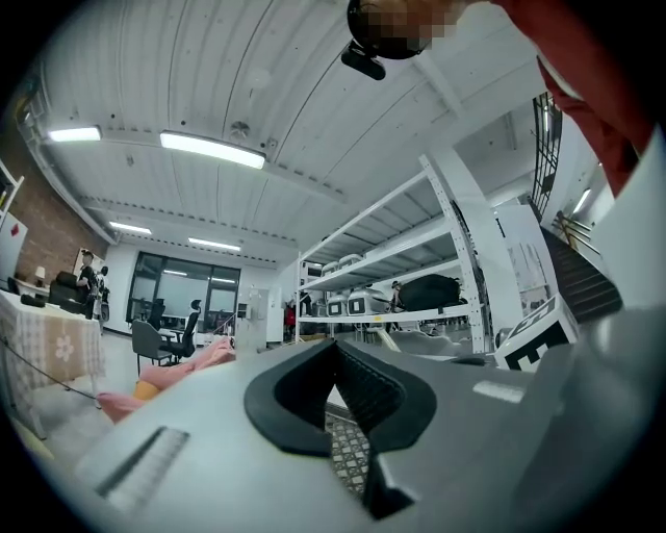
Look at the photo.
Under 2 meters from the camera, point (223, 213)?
no

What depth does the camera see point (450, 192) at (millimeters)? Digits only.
1057

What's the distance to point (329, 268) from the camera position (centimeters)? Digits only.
191.5

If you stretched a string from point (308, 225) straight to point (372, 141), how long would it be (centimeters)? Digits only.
205.6

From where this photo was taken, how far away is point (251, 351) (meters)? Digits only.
3.719

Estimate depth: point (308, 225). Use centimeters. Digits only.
323.2

